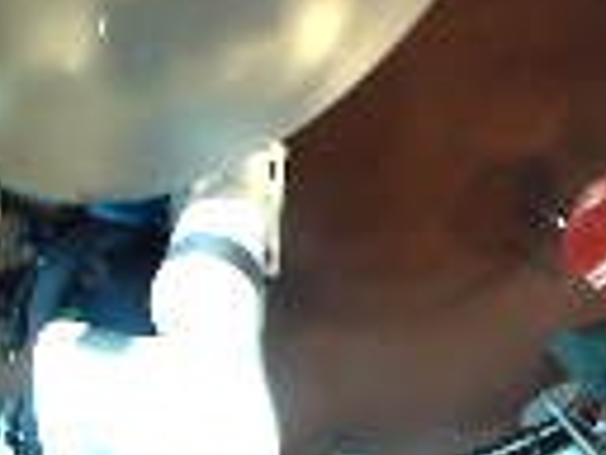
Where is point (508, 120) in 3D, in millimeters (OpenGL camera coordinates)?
(735, 365, -1122)

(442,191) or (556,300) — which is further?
(556,300)

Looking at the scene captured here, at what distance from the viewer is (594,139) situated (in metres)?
1.17

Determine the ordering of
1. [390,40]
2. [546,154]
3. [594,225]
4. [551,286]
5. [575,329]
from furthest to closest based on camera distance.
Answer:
[575,329]
[551,286]
[546,154]
[594,225]
[390,40]

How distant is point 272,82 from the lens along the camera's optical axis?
1.095ft

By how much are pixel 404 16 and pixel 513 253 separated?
1506 mm

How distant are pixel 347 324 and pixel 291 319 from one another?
23.9 cm

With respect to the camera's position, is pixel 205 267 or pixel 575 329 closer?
pixel 205 267

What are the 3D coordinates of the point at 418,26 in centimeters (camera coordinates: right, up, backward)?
(31.8, 61.2, -95.0)

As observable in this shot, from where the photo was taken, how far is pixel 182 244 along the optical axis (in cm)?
35.9

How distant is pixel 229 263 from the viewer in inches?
13.22

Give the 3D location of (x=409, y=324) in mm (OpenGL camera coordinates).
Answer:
(449, -462, -1678)

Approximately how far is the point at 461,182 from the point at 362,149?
41.3cm

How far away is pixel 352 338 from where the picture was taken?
1.70 meters

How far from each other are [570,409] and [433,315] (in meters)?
2.02

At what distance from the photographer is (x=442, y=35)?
3.151 ft

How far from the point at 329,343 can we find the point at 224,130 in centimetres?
149.5

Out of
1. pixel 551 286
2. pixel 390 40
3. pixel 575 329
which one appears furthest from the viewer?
pixel 575 329

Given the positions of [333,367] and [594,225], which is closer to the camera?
[594,225]

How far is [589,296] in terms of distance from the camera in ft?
5.83

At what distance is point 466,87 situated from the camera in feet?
3.46

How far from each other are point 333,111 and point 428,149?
1.180ft

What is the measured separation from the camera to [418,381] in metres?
1.95
